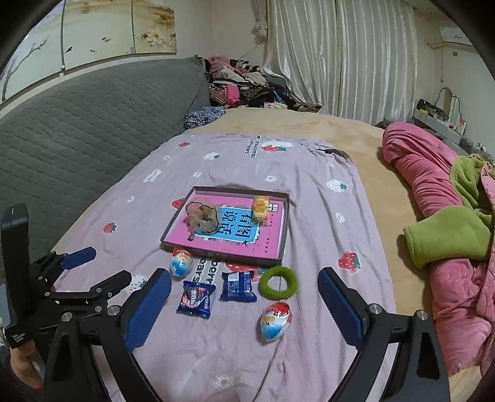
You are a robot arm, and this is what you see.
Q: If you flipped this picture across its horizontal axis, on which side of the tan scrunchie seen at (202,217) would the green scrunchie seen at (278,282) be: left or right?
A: right
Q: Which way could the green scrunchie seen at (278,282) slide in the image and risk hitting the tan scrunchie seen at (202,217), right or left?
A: left
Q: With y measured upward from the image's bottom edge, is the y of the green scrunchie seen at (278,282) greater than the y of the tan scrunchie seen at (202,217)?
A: no
